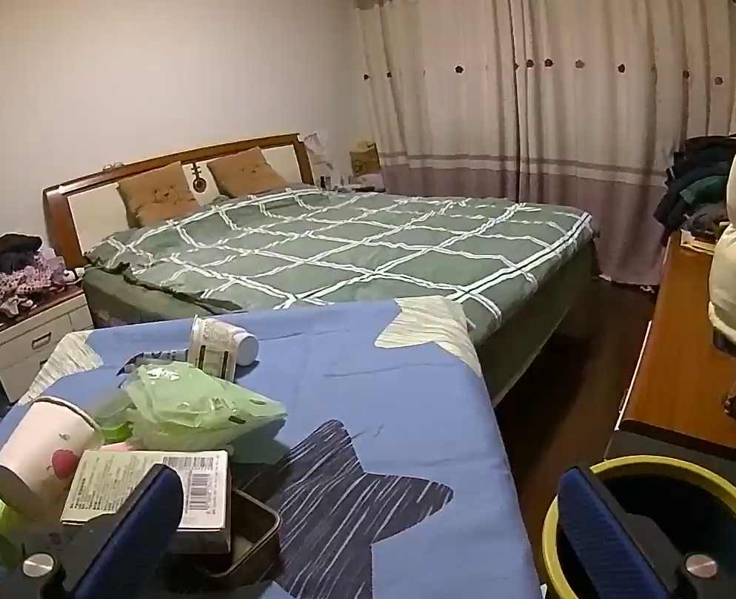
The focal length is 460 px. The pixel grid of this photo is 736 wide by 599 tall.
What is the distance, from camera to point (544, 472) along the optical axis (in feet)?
4.512

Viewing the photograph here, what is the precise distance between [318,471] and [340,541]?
78 millimetres

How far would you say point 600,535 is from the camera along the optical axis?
0.273ft

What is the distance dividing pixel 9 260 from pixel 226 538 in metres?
2.153

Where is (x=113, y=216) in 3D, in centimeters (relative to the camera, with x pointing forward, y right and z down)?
(225.2, -142.4, -49.8)

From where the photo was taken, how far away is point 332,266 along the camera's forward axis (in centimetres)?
150.6

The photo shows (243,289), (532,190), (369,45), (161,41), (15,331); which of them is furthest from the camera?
(369,45)

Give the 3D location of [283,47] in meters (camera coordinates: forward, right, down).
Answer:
(3.012, -0.623, -1.910)

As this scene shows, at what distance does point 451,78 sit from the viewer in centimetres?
302.3

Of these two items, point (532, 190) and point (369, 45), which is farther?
point (369, 45)

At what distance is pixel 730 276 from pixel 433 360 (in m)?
0.348

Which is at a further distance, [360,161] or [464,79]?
[360,161]

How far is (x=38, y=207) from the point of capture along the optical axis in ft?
6.455

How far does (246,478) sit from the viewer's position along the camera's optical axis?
0.355 m

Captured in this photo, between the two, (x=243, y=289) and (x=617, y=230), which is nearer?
(x=243, y=289)

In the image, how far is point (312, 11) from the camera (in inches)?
123.24

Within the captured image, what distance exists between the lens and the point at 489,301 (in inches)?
45.30

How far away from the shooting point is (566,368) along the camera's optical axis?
1971mm

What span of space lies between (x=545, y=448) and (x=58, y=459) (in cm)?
155.8

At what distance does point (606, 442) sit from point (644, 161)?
6.106ft

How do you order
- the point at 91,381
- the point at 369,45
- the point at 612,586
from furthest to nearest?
the point at 369,45
the point at 91,381
the point at 612,586

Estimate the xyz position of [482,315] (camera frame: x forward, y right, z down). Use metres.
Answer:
(1.092, 0.280, 0.036)

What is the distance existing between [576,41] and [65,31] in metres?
3.091
